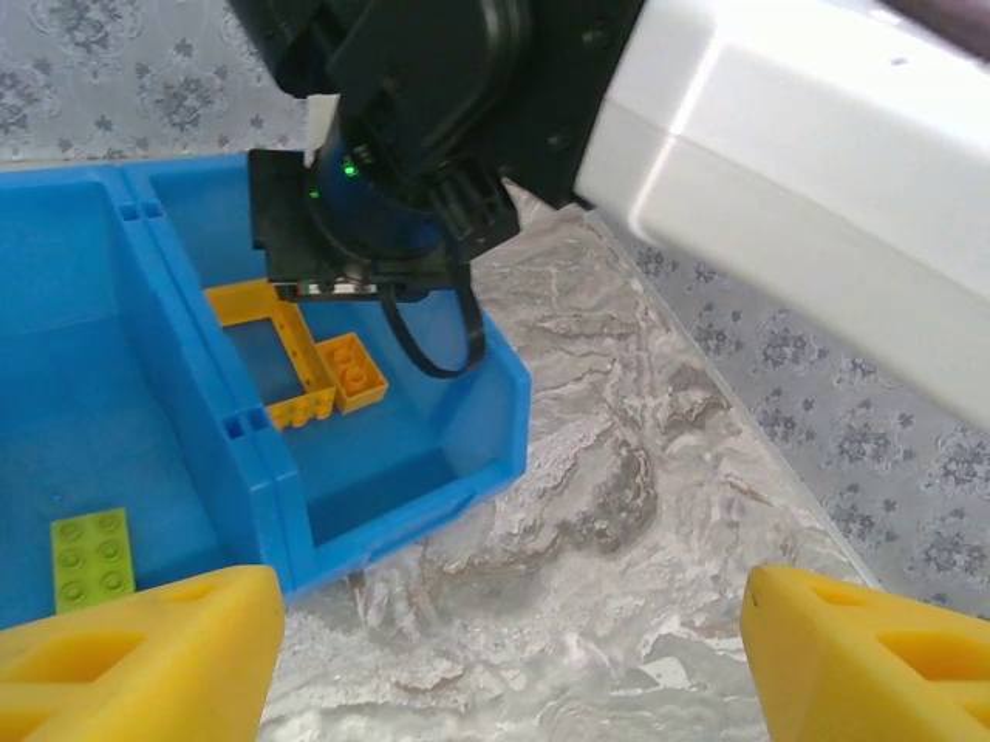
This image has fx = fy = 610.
- If detections are sorted by top-left-origin y in descending order, which comes first, the orange brick at (353, 373) or the green brick at (92, 558)?
- the green brick
- Suppose I flip the picture like a mirror. Where does the orange brick at (353, 373) land relative to the green brick at (92, 558): left or right?
- left
- Which side of the frame should the arm head for if it wants to touch the green brick at (92, 558): left or right?
- left
- Which of the orange brick at (353, 373) or the green brick at (92, 558) leaves more empty space between itself and the top of the image?
- the green brick
